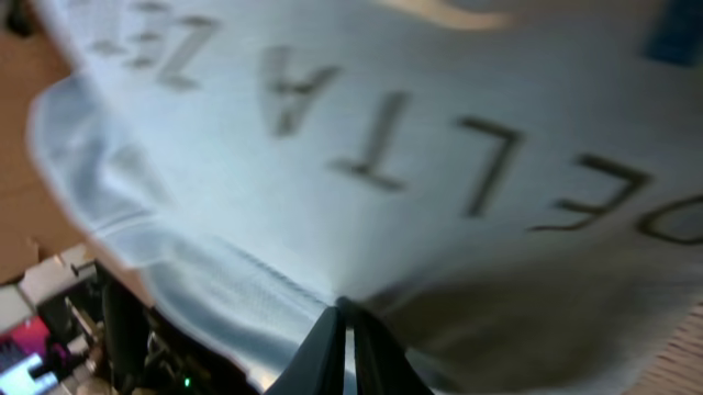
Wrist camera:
1. is pixel (156,334) more distant from the lens than pixel (58,368)
Return a boolean.
false
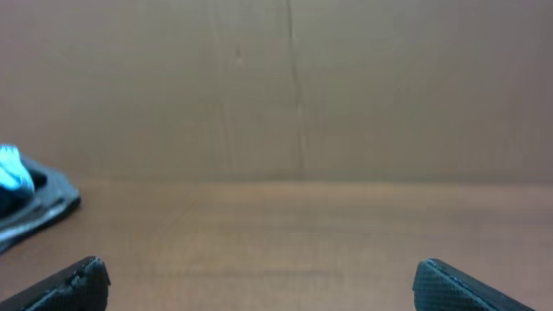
2. is pixel (94,112) more distant from the lens than pixel (409,217)
Return a boolean.
true
